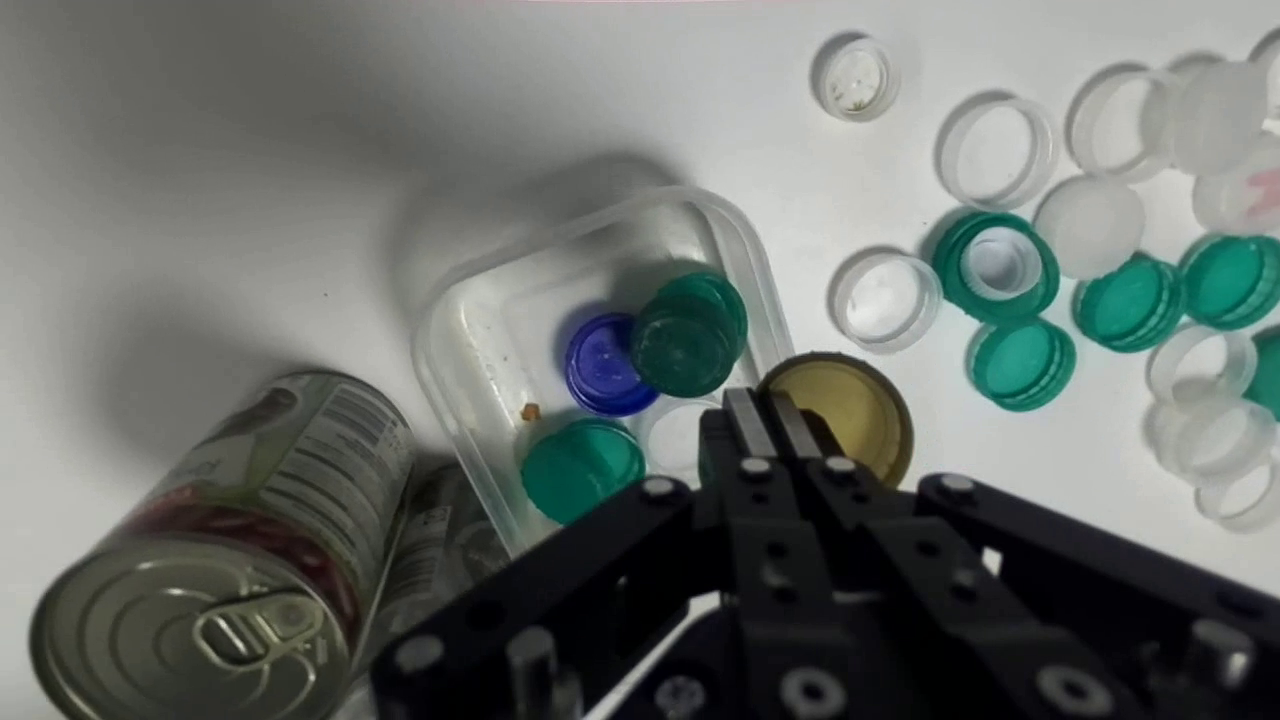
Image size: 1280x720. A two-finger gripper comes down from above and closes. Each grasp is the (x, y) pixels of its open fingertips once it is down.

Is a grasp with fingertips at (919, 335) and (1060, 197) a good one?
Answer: Yes

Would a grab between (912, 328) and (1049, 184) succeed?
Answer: Yes

